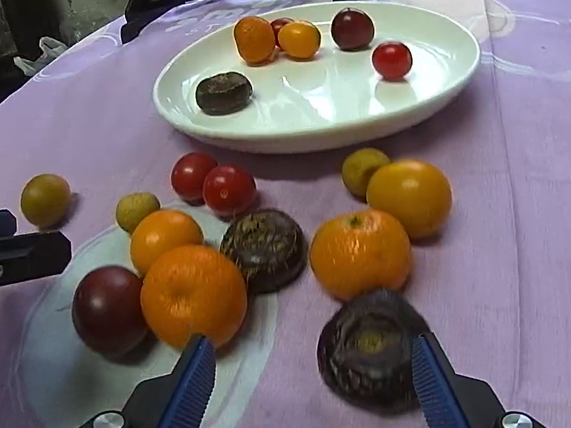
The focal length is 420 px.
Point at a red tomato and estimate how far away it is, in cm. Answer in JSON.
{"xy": [193, 168], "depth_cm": 23.7}
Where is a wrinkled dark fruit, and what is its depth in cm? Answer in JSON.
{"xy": [364, 347], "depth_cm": 14.5}
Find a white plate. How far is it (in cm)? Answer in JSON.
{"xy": [330, 101], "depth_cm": 29.6}
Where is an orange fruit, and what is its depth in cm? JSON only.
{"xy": [193, 289], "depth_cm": 15.8}
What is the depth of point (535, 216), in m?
0.20
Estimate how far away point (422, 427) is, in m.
0.14
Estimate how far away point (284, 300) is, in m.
0.19
